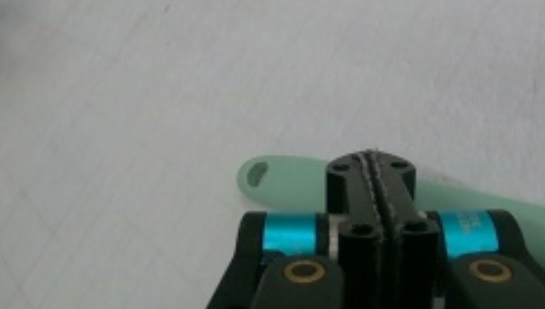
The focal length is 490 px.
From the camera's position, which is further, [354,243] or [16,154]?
[16,154]

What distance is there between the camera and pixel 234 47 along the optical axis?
17.6cm

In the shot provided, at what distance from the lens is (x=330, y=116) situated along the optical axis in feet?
0.443

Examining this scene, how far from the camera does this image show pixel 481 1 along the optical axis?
0.399ft

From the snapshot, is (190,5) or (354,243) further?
(190,5)

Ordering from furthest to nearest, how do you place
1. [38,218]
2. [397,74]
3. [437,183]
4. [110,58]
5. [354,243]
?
[110,58] → [38,218] → [397,74] → [437,183] → [354,243]

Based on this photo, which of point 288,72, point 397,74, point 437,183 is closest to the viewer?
point 437,183

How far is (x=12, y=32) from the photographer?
12.91 inches

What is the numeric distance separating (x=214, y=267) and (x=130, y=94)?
0.099m

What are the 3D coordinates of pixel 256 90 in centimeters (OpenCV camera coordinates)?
(-0.5, -2.1, 15.9)

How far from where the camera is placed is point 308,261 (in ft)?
0.222

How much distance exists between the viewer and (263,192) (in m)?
0.124

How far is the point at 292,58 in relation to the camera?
0.156m

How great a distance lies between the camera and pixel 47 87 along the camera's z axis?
0.845ft

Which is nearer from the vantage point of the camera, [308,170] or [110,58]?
[308,170]

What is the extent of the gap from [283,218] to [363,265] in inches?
0.67

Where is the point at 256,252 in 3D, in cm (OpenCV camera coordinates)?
(-0.2, 1.6, 7.9)

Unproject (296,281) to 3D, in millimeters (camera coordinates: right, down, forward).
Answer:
(3, 17, 63)

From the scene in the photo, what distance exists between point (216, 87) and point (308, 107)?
43mm

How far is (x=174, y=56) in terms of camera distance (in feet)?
0.648

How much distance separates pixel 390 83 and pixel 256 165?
0.044 m

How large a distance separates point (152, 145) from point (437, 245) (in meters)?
0.131

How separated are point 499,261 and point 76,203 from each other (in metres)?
0.168
